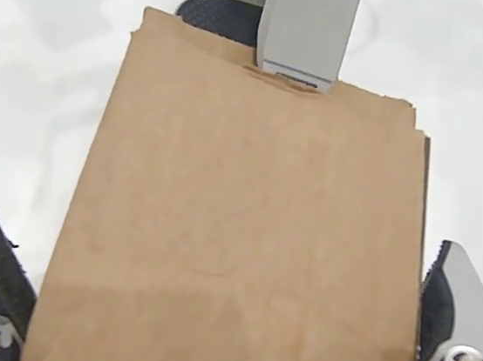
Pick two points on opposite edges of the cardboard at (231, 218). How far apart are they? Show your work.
Actual size: about 8.3 cm
Edges: (76, 190), (421, 254)
Apparent size = sqrt((421 - 76)^2 + (254 - 190)^2) = 351 px
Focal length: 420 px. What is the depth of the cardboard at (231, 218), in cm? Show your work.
Distance from the camera = focal length * actual size / apparent size = 420 * 8.3 / 351 = 9.9 cm
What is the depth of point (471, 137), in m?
0.262
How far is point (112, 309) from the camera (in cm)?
8.1
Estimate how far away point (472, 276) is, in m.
0.104
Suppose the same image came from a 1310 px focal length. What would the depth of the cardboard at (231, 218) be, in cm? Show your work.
Distance from the camera = focal length * actual size / apparent size = 1310 * 8.3 / 351 = 31.0 cm
